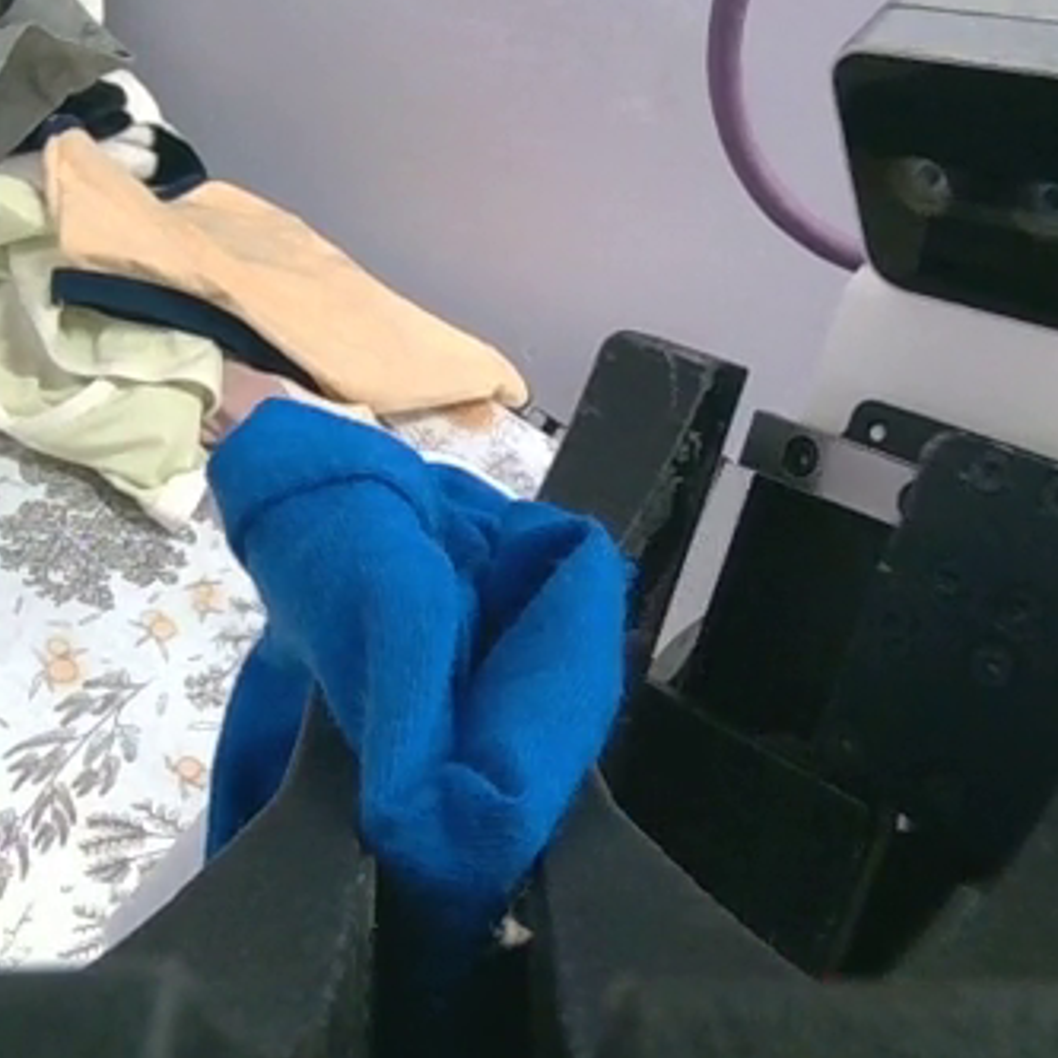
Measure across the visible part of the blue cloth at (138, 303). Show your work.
True span ≈ 11.1 cm
Edges: (52, 274), (284, 353)
Apparent span = √((284 - 52)² + (353 - 274)²) = 245 px
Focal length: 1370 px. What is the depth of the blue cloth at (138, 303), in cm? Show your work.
Depth = focal length × true span / apparent span = 1370 × 11.1 / 245 = 62.1 cm
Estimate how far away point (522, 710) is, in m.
0.107
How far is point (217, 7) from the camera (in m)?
0.778
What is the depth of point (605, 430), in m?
0.196
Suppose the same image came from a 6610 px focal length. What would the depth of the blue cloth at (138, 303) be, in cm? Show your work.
Depth = focal length × true span / apparent span = 6610 × 11.1 / 245 = 299.5 cm
